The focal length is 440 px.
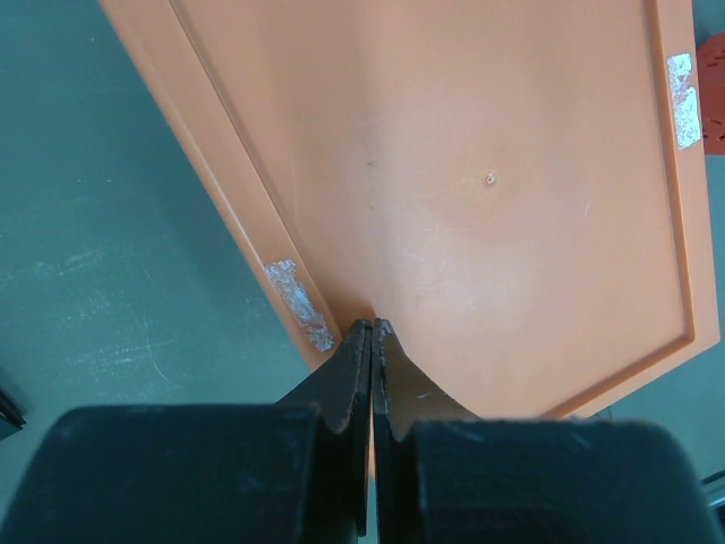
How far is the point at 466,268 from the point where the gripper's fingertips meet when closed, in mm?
38

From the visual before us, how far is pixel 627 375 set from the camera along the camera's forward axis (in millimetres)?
184

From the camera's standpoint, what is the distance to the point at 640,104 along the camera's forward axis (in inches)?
5.82

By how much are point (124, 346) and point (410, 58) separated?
24.2cm

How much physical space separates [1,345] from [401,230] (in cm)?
25.6

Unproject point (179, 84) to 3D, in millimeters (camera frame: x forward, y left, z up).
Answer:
(107, 46, 46)

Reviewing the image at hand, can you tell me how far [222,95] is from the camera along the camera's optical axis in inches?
4.48

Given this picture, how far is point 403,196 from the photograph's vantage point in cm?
13.9

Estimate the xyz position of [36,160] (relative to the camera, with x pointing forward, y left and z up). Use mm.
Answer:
(229, 174, 59)

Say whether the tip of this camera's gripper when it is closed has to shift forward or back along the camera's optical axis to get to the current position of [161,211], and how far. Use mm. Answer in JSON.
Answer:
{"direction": "forward", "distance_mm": 103}

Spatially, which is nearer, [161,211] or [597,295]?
[597,295]

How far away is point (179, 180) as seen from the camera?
0.25 m

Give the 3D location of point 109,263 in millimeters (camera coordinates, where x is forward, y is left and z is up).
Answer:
(254, 150, 5)

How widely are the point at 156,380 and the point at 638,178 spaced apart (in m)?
0.28

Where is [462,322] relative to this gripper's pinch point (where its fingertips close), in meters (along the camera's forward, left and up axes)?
(0.006, -0.032, 0.002)

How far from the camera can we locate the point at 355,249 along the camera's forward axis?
0.452 feet

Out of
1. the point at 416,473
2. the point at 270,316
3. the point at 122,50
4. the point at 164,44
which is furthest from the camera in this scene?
the point at 270,316

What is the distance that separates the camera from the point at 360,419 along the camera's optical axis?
7.8cm

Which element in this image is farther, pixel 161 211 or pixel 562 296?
pixel 161 211

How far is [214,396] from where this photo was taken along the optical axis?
0.975 ft

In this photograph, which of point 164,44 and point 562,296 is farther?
point 562,296

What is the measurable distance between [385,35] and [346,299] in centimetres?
7.8

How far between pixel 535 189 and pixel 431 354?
0.218ft

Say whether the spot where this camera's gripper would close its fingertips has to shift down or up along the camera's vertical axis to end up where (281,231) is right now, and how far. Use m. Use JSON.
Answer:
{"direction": "up", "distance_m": 0.031}

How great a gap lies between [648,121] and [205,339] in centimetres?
25.9

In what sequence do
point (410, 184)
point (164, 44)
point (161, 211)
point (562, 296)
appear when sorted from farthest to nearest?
1. point (161, 211)
2. point (562, 296)
3. point (410, 184)
4. point (164, 44)

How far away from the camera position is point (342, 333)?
14.5cm
